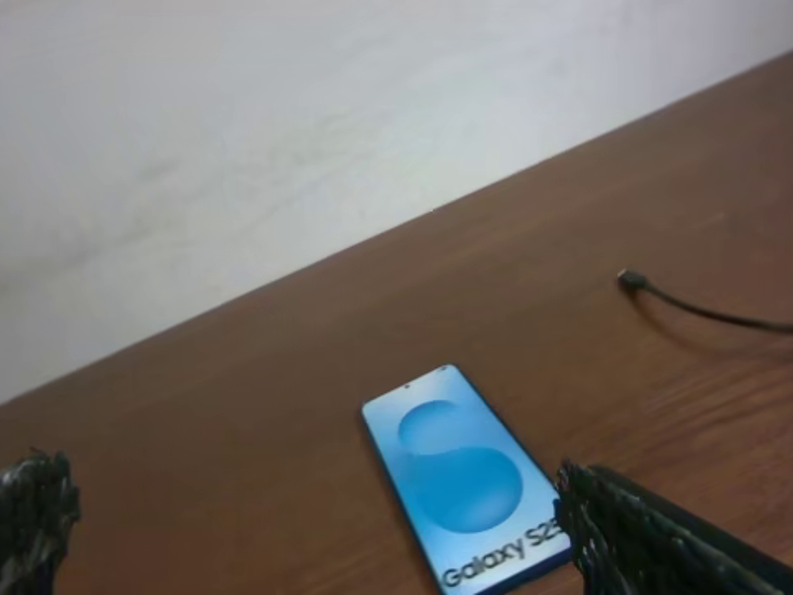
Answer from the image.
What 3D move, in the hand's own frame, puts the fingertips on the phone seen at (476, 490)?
right by 3.2 inches, down by 5.7 inches, forward by 5.6 inches
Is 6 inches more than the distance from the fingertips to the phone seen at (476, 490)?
no
